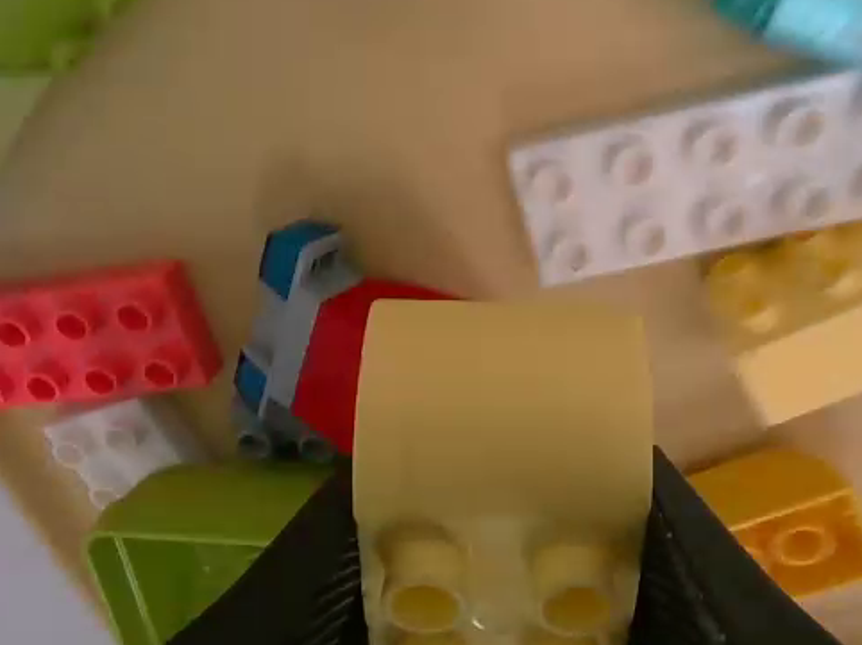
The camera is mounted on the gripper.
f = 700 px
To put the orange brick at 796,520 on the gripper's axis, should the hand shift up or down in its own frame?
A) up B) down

B) down

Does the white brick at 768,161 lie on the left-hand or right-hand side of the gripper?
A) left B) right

B) right

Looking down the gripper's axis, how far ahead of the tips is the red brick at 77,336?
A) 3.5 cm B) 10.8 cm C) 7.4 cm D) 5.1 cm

C) 7.4 cm

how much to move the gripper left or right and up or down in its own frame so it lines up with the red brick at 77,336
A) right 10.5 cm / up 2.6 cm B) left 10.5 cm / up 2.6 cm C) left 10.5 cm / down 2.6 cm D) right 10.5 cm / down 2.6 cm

C) left 10.5 cm / down 2.6 cm

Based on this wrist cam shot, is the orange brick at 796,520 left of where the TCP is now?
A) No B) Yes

A) No

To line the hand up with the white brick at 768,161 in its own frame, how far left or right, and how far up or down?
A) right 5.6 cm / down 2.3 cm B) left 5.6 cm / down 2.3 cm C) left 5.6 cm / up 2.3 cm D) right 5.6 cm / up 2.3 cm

D) right 5.6 cm / up 2.3 cm

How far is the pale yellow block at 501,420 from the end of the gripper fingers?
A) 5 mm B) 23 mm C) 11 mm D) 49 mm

B) 23 mm

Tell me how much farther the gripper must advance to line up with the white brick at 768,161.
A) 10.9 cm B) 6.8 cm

B) 6.8 cm

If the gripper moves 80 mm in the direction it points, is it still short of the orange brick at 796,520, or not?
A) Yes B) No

B) No

